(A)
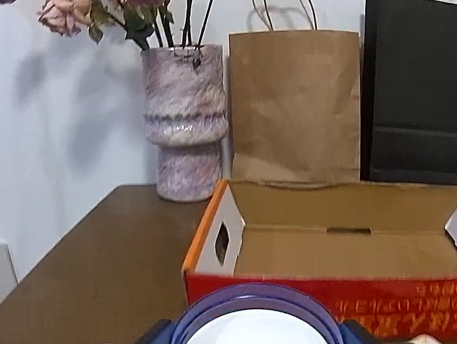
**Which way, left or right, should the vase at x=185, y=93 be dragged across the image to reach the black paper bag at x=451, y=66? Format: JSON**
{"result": "right"}

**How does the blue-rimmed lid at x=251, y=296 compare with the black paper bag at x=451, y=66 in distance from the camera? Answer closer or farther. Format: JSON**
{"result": "closer"}

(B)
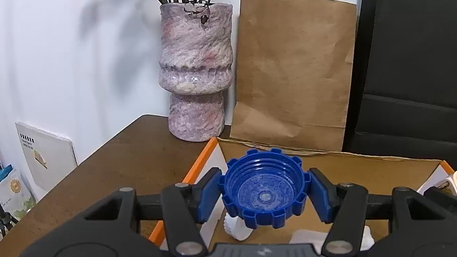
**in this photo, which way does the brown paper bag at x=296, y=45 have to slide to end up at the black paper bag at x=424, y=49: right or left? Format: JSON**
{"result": "right"}

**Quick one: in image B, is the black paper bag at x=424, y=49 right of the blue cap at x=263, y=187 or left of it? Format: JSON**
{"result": "right"}

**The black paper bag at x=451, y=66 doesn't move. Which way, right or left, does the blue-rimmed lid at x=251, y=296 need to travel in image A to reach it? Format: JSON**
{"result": "right"}

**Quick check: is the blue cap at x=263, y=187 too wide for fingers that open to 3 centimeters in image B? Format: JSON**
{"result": true}

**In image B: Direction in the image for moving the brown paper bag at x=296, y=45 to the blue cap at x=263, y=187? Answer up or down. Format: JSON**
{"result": "down"}

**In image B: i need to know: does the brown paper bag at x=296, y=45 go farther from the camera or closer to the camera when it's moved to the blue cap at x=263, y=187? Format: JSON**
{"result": "closer"}

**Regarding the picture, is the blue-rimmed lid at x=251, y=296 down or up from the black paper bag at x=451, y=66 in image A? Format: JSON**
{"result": "down"}

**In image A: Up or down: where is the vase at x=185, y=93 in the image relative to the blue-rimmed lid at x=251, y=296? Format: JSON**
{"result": "up"}

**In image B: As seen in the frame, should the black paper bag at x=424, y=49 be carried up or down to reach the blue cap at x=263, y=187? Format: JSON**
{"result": "down"}

